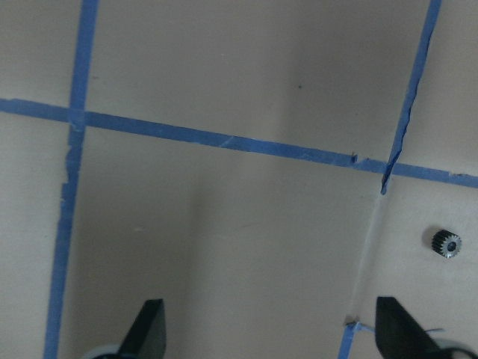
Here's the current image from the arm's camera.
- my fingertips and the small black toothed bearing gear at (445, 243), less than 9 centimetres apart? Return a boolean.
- False
